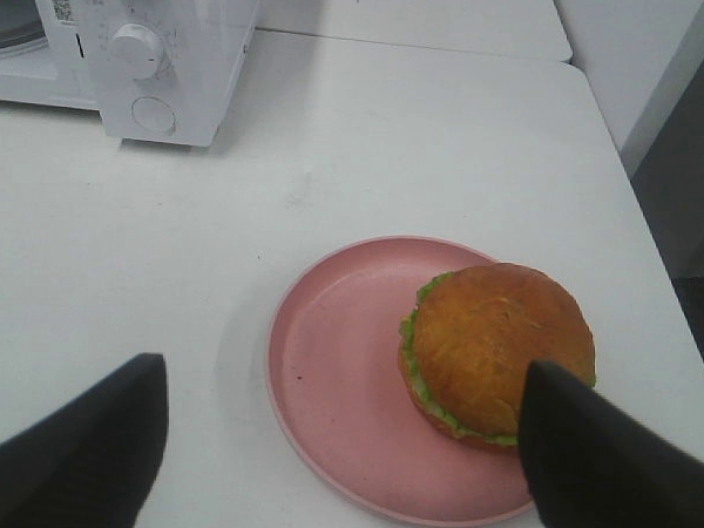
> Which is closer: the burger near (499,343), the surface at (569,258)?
The burger near (499,343).
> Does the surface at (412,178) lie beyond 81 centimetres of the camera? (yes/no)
No.
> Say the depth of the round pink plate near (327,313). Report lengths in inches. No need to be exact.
Approximately 17 inches.
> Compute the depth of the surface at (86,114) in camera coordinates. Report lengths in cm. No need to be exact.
Approximately 55 centimetres.
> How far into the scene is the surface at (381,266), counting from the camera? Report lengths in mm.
Approximately 446 millimetres.
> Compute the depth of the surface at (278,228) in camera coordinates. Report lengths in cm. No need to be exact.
Approximately 48 centimetres.
